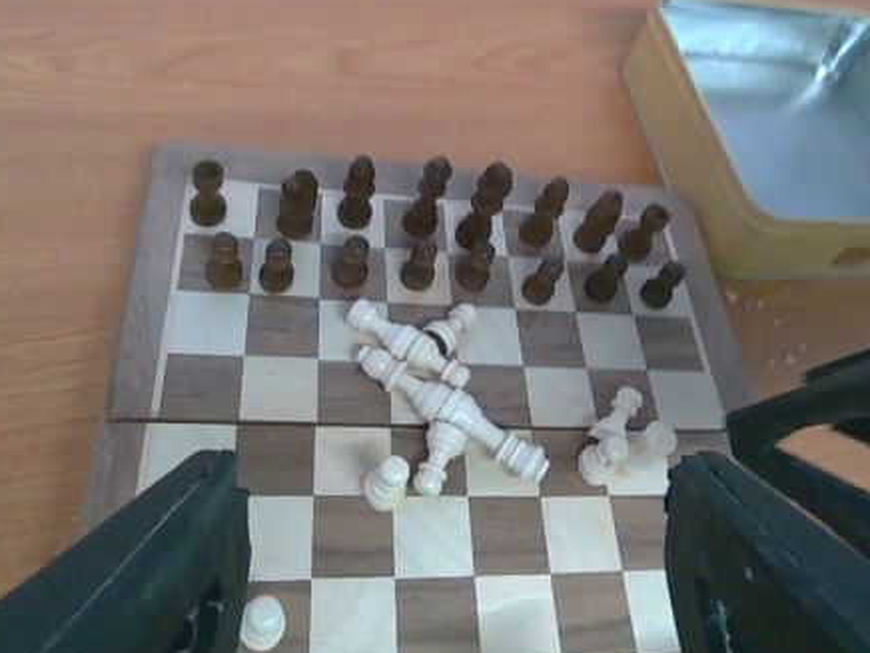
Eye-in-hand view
how much further forward from the fingertips to the pale pawn located at (386, 480)
Roughly is fine. Answer in a sentence. Projected onto the approach axis, the distance from the fingertips to the pale pawn located at (386, 480) comes to 147 mm.
So is the board located at (497, 580) left of the fingers, or right of them? Answer in a sentence. The board located at (497, 580) lies to the gripper's right.
Left or right: which way must the jaws travel to line up with the pale pawn located at (386, 480)? Answer in a sentence. Horizontally, the pale pawn located at (386, 480) is offset from the gripper to the left.
From where the fingers are now, what move reaches the dark square located at (435, 606)? Give all three directions. Roughly is fine. Answer in a sentence. In the end effector's own frame, reaching the dark square located at (435, 606) takes a move of 7 mm to the left, 178 mm down and 128 mm forward.
Per the end effector's camera, does it need to go up or down to point at the board located at (497, 580)? Answer in a sentence. For the fingers to point right at the board located at (497, 580), the wrist-cam view says move down.
